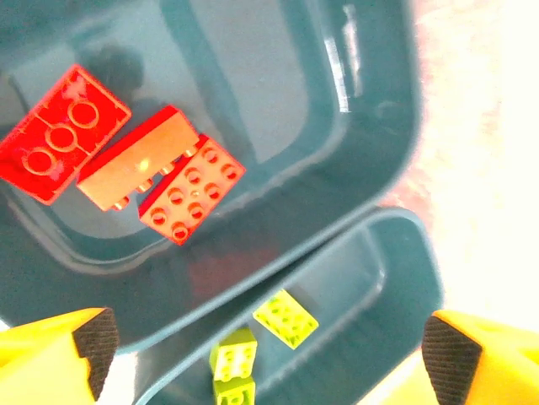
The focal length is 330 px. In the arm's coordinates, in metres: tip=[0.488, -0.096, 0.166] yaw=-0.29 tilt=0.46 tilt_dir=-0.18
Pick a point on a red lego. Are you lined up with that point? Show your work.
Red lego: pixel (77, 117)
Where the gripper would land: (178, 191)
Offset right in the picture: about -0.043 m
Offset up in the picture: about 0.047 m
Picture right, in the arm's axes = (cos(yaw), sin(yaw)) = (cos(-0.29), sin(-0.29)) = (0.958, -0.286)
Picture up, in the arm's axes = (-sin(yaw), cos(yaw)) = (0.286, 0.958)
Move = offset right * picture right + offset up * picture up = -0.043 * (0.958, -0.286) + 0.047 * (0.286, 0.958) = (-0.028, 0.057) m
Target = tip + move = (0.488, -0.096) + (-0.028, 0.057) = (0.460, -0.039) m
Length of the move = sqrt((-0.028)^2 + 0.057^2) = 0.064 m
Lined up (within 0.02 m)? 0.064 >= 0.02, so no
